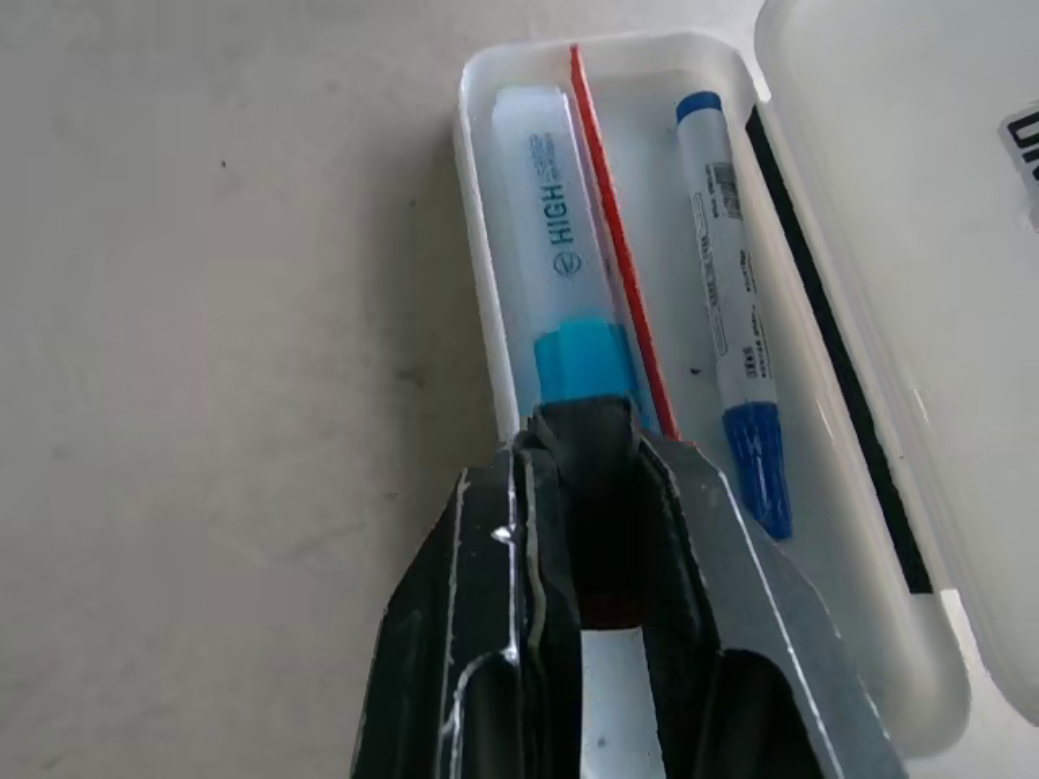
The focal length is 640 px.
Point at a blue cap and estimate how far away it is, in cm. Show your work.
Position in the image: (758, 463)
Opposite edges: (737, 474), (782, 469)
Size in the image = sqrt((782 - 737)^2 + (474 - 469)^2) = 45 px
Real size ≈ 1.0 cm
Distance from the camera = focal length * real size / size in the image = 640 * 1.0 / 45 = 14.2 cm
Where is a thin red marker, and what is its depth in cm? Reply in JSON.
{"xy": [609, 213], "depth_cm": 17.2}
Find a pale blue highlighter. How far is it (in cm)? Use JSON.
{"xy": [552, 228], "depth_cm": 17.0}
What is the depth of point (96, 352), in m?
0.170
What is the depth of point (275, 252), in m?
0.181
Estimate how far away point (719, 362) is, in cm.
16.5
